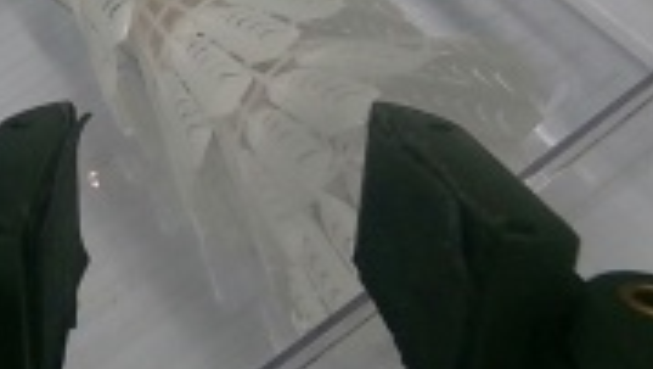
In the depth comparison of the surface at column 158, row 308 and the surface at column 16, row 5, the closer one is the surface at column 158, row 308.
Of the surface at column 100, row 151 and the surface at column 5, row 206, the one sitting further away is the surface at column 100, row 151.
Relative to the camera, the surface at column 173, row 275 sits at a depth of one hundred ninety-two millimetres.
